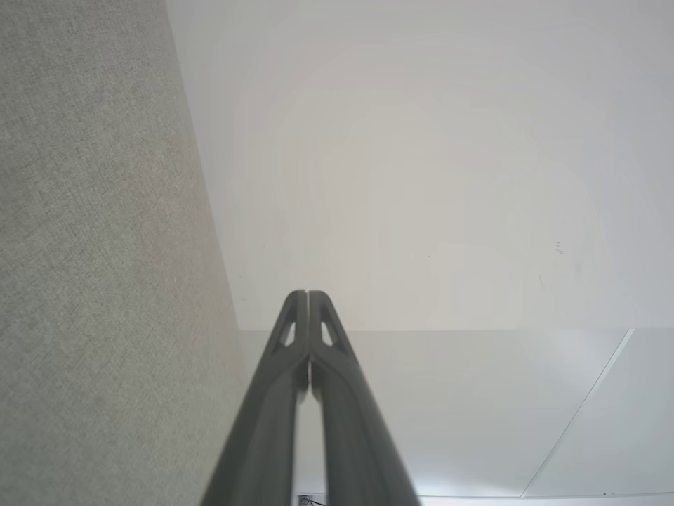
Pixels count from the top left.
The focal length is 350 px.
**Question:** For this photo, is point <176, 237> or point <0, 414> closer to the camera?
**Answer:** Point <0, 414>

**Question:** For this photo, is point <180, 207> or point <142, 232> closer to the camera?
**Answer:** Point <142, 232>

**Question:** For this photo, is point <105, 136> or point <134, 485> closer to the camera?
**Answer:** Point <105, 136>

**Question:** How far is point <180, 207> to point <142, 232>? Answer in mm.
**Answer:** 72 millimeters

